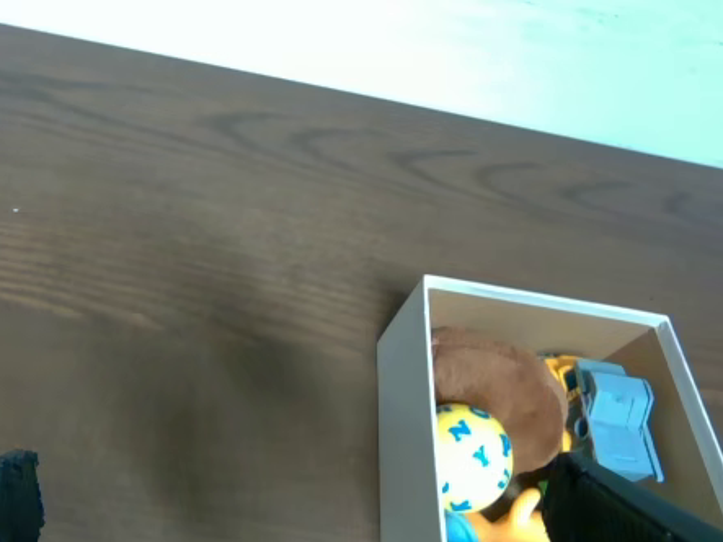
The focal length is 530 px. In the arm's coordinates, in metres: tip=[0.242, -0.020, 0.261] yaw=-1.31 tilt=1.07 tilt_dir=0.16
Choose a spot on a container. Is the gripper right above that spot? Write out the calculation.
Container: at (408, 475)
Spot straight below the gripper: below the picture
Gap right in the picture ≈ 0.118 m
Gap up in the picture ≈ 0.067 m
Picture right, in the arm's axes = (cos(yaw), sin(yaw)) = (cos(-1.31), sin(-1.31)) = (0.258, -0.966)
Picture up, in the arm's axes = (-sin(yaw), cos(yaw)) = (0.966, 0.258)
Move = gap right × picture right + gap up × picture up = 0.118 × (0.258, -0.966) + 0.067 × (0.966, 0.258) = (0.095, -0.097) m
New position = tip + move = (0.242, -0.020) + (0.095, -0.097) = (0.337, -0.117) m
Length of the move = √(0.095² + (-0.097)²) = 0.136 m
Lined up (within 0.02 m)? 0.136 ≥ 0.02, so no
